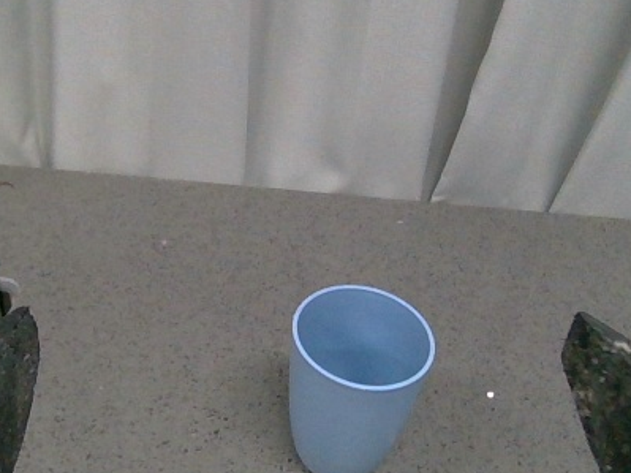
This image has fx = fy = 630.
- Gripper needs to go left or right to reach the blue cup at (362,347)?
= right
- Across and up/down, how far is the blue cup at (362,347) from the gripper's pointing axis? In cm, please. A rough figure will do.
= right by 7, down by 20
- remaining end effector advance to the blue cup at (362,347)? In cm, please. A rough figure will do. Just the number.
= 22
